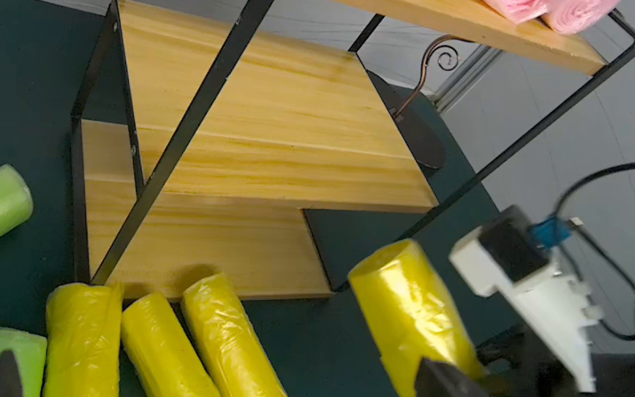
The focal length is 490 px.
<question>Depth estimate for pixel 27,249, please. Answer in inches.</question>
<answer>16.1 inches</answer>
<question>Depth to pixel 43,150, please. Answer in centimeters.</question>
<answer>46.4 centimeters</answer>
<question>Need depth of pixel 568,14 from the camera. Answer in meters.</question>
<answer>0.351 meters</answer>
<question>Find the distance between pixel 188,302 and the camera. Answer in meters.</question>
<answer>0.433 meters</answer>
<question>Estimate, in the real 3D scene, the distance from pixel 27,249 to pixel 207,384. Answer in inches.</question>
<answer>7.6 inches</answer>
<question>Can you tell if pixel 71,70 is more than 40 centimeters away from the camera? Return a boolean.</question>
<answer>true</answer>
